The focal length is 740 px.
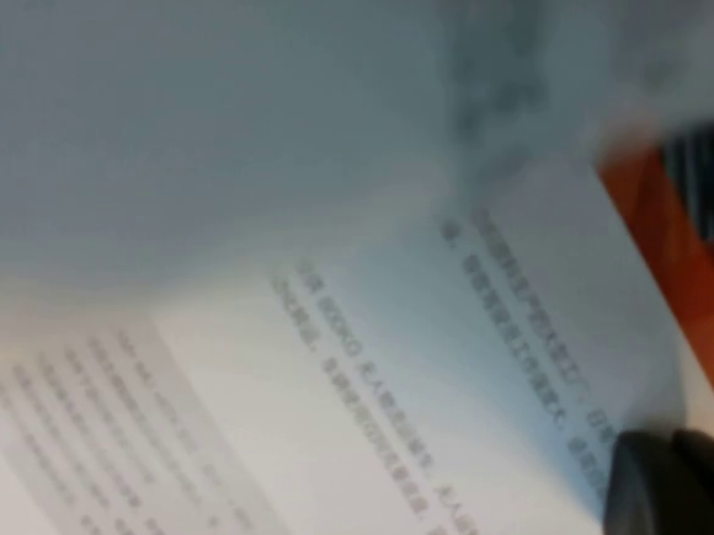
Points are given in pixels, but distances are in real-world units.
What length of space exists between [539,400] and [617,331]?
0.016 metres

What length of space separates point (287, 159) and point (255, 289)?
0.073 ft

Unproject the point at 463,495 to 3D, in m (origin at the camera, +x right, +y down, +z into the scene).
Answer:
(0.017, 0.037, 0.122)

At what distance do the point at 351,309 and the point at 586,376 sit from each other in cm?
3.9

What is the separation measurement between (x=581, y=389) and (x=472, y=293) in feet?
0.076

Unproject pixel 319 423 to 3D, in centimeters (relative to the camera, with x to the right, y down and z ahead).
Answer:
(-0.6, 2.6, 12.4)

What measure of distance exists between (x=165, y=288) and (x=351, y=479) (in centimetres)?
4.5

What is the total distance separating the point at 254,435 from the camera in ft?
0.415

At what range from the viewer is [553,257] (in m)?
0.119

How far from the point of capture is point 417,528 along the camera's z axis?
0.123m

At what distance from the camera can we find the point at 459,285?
120mm

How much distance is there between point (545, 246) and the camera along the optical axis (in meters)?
0.119

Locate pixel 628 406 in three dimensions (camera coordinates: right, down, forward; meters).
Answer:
(0.043, 0.022, 0.118)

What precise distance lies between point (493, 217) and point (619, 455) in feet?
0.136

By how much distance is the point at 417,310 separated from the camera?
0.121m

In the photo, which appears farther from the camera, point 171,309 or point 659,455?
point 171,309

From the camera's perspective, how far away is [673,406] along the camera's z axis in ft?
0.387

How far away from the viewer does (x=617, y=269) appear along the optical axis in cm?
11.8

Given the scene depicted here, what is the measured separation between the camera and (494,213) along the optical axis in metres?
0.119
